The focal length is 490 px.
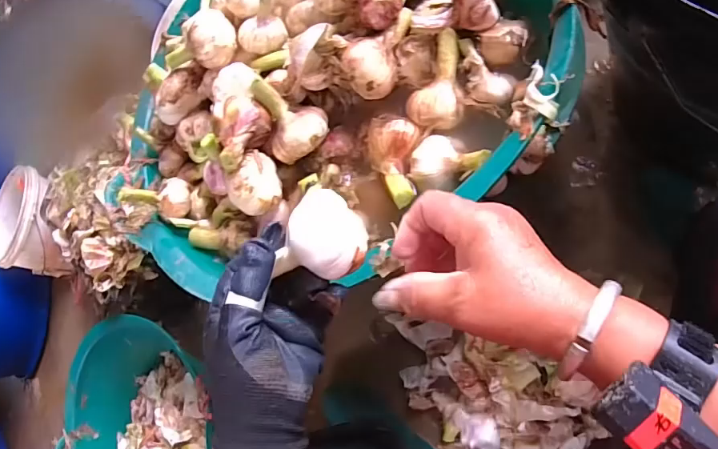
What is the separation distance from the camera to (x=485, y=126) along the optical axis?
17.77 inches

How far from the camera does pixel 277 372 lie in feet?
0.949

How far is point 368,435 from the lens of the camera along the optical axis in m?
0.572

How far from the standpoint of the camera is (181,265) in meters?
0.511

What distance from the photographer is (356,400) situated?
768mm

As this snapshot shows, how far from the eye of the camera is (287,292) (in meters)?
0.337

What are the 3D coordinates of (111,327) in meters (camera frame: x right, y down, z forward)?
(-0.528, 0.186, 0.918)

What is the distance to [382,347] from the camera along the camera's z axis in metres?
0.777

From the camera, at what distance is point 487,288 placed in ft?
0.765

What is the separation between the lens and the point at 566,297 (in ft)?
0.735
